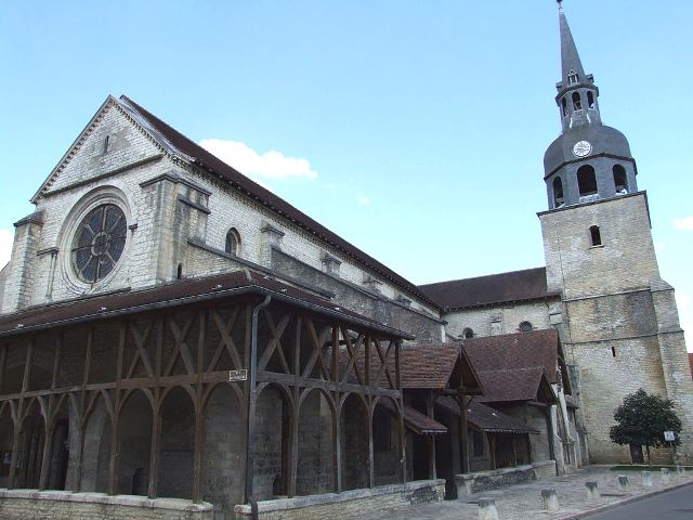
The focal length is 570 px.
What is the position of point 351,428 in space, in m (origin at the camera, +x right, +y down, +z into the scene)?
(0.13, 4.48, 15.05)

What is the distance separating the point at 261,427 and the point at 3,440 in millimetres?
9383

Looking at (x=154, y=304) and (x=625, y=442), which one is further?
(x=625, y=442)

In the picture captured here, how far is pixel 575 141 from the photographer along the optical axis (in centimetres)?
3209

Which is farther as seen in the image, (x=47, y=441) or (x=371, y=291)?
(x=371, y=291)

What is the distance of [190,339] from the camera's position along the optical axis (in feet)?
41.7

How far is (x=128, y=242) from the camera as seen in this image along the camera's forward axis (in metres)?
16.4

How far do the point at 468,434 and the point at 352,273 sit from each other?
30.9ft

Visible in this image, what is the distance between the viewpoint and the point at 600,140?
31391 millimetres

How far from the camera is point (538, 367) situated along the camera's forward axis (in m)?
21.9

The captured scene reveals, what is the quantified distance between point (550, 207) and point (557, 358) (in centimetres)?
1284

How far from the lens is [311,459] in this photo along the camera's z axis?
44.2 ft

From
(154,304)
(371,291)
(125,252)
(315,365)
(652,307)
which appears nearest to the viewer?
(154,304)

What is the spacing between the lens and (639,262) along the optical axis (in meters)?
30.8

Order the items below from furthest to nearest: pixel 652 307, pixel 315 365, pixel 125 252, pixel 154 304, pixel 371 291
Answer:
pixel 652 307 → pixel 371 291 → pixel 125 252 → pixel 315 365 → pixel 154 304

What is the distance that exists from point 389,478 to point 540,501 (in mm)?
4014

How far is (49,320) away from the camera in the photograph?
1306 cm

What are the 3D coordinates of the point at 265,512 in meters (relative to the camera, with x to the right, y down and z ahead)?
(-1.32, 4.14, 9.26)

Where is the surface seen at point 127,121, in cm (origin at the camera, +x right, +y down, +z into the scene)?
(-714, -450, 1844)

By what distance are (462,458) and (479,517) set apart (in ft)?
21.6

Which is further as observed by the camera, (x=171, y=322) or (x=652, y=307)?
(x=652, y=307)

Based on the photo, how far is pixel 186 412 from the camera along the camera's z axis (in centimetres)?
1281

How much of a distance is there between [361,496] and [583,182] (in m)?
27.4
